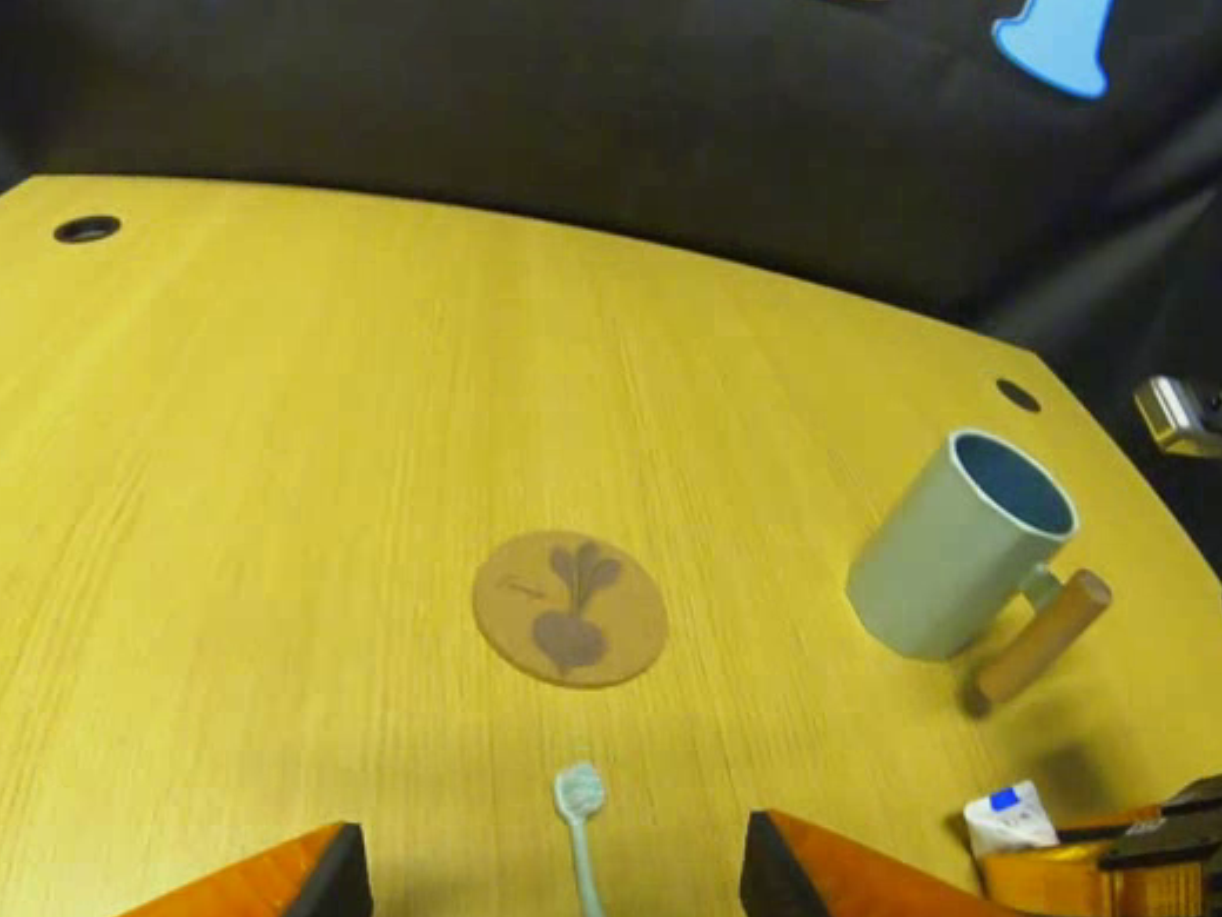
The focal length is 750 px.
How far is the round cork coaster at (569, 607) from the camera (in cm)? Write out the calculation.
True span ≈ 7.8 cm
Opposite edges: (475, 608), (663, 608)
Span in pixels = 663 - 475 = 188 px
Distance = focal length × true span / span in pixels = 750 × 7.8 / 188 = 31.1 cm
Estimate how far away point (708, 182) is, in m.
0.625
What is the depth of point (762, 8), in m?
0.482
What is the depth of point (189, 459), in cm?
30.8
